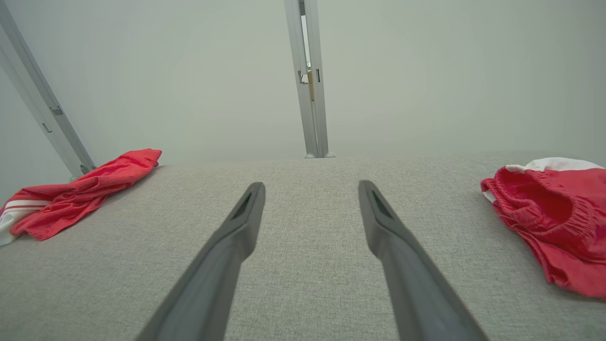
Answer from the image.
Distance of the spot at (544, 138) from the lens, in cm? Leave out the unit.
62.3
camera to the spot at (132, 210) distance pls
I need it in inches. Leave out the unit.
14.6
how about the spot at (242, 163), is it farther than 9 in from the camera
yes
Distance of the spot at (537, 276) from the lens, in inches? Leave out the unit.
7.7
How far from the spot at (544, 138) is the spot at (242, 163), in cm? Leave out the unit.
80.9
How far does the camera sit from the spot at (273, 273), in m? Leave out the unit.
0.235
